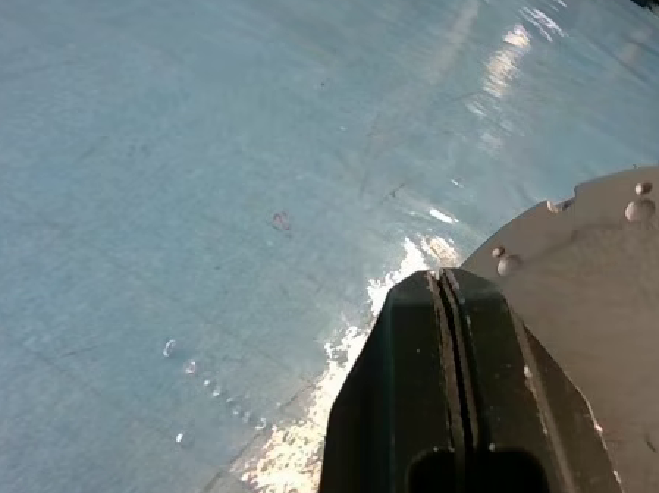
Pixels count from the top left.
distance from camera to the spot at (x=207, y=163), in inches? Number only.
8.1
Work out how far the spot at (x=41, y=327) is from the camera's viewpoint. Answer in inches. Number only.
5.8
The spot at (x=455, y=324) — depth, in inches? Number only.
3.0
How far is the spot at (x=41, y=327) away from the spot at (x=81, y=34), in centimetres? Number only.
13.5
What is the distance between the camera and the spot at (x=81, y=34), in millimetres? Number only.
230
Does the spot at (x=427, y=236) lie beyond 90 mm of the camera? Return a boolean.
true
